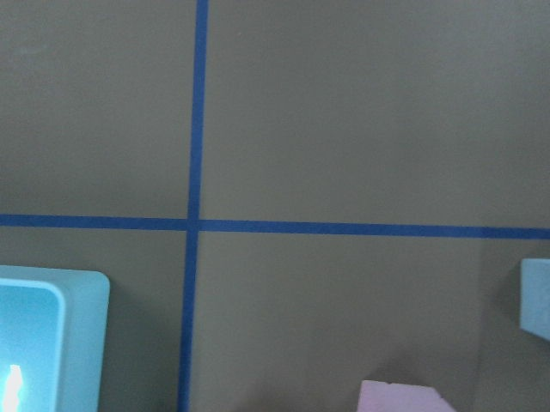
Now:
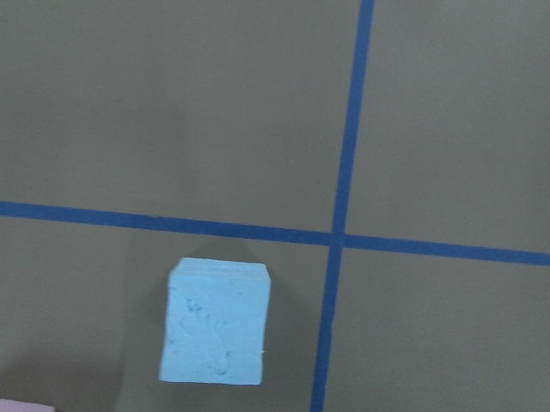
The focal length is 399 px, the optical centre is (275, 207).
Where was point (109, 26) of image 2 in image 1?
[457, 83]
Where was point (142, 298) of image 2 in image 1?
[492, 293]
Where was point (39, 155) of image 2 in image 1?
[412, 186]
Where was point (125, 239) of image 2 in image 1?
[477, 247]
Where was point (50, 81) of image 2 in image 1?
[417, 128]
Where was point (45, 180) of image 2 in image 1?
[417, 205]
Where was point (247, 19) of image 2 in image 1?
out of view
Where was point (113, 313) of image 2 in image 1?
[472, 307]
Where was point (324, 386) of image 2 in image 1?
out of view
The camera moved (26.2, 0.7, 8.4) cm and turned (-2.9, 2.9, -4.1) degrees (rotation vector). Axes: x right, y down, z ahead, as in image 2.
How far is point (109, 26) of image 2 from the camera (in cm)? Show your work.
Match in image 1: (457, 83)
Lens distortion: small
Corrected for the turn = (457, 83) rotated by (2.9, -2.9, 4.1) degrees = (445, 76)
Disparity in x = 445 − 109 = 336 px
Pixels from centre = 445 − 275 = 170 px
Depth = (focal length × move right − pixels from centre × move ahead) / disparity = (399 × 26.2 − 170 × 8.4) / 336 = (10453.8 − 1428) / 336 = 9025.8 / 336 = 26.9 cm
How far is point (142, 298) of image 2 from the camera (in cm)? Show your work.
Match in image 1: (492, 293)
Lens distortion: small
Corrected for the turn = (492, 293) rotated by (2.9, -2.9, 4.1) degrees = (459, 284)
Disparity in x = 459 − 142 = 317 px
Pixels from centre = 459 − 275 = 184 px
Depth = (focal length × move right − pixels from centre × move ahead) / disparity = (399 × 26.2 − 184 × 8.4) / 317 = (10453.8 − 1545.6) / 317 = 8908.2 / 317 = 28.1 cm
